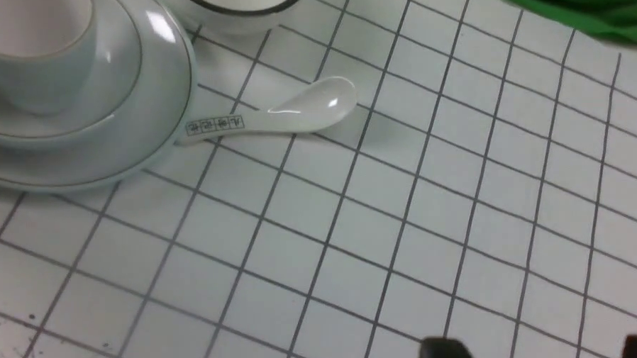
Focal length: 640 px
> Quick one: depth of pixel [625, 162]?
Roughly 54.7 centimeters
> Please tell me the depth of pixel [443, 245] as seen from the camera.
Roughly 46.8 centimeters
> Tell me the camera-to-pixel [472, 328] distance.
Roughly 44.3 centimeters
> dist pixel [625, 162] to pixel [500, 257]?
Roughly 16.0 centimeters
